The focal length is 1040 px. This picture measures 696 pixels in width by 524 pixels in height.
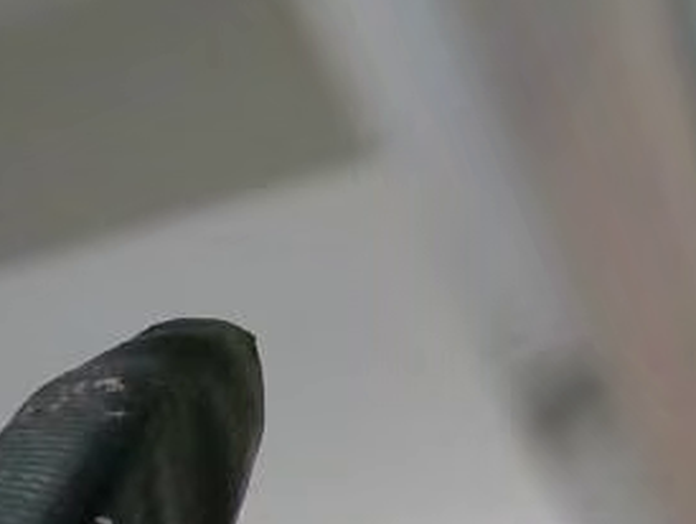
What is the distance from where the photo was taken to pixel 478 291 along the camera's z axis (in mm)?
127

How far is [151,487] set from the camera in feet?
0.241

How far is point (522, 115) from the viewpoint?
4.54 inches

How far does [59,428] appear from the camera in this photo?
7.2 cm

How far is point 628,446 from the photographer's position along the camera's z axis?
0.143 meters

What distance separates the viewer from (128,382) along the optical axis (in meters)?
0.078

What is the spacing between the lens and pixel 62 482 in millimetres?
68
